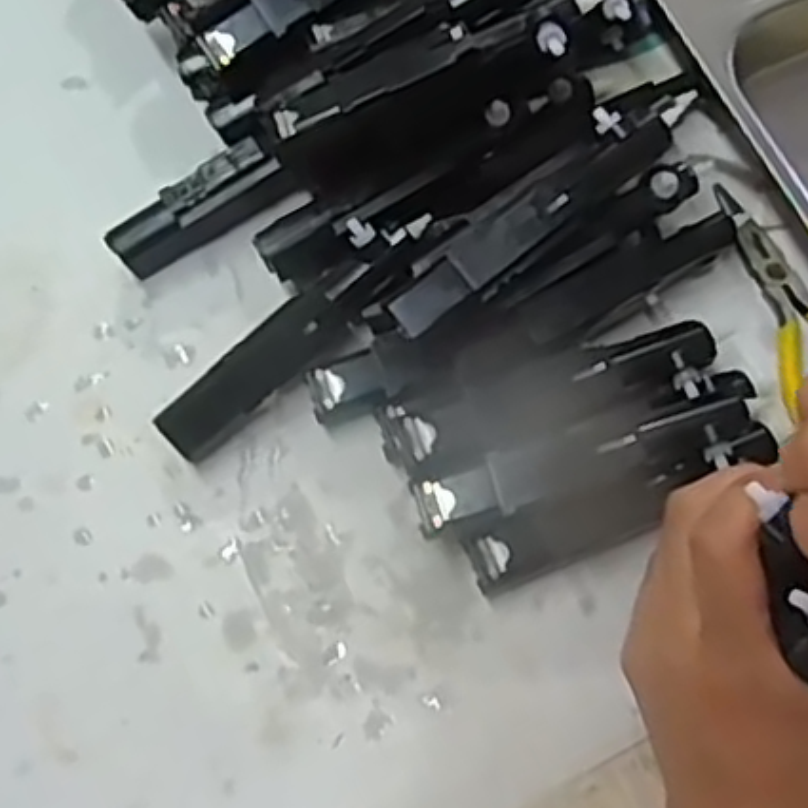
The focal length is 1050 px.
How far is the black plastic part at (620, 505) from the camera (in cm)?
37.2
